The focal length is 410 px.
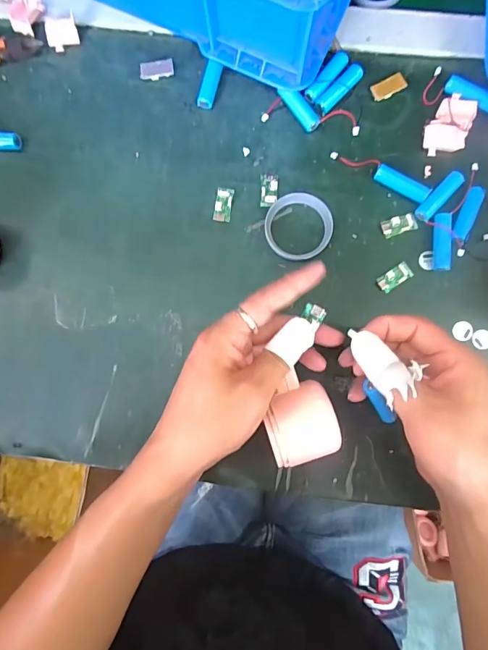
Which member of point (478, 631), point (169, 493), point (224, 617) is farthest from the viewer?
point (224, 617)

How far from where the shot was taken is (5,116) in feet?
1.25

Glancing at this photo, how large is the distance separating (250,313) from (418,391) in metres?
0.12

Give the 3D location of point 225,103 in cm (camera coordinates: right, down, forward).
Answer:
(-1.7, -20.3, 37.7)

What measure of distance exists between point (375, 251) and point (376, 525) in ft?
0.94

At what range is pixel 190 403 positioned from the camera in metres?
0.26

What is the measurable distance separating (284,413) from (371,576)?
27.0cm

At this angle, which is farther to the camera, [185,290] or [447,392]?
[185,290]

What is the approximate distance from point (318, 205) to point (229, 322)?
156 millimetres

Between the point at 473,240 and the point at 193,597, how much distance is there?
40.1 centimetres

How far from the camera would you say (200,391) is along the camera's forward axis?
0.26 metres

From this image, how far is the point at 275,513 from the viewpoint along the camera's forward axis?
48.1 cm

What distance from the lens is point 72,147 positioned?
376mm

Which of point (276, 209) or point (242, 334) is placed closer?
point (242, 334)

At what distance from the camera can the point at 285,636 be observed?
0.33m

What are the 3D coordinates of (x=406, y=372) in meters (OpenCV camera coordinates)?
(0.105, 0.031, 0.266)

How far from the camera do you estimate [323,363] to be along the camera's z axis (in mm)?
298

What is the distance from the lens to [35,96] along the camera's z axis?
38.1 cm

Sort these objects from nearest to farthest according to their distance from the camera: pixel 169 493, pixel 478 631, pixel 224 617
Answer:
1. pixel 169 493
2. pixel 478 631
3. pixel 224 617

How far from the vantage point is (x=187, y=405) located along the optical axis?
261 millimetres

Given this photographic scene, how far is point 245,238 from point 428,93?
20.8 centimetres

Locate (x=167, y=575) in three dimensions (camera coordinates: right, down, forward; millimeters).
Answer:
(-74, 244, 400)

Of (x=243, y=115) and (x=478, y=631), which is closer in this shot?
(x=478, y=631)
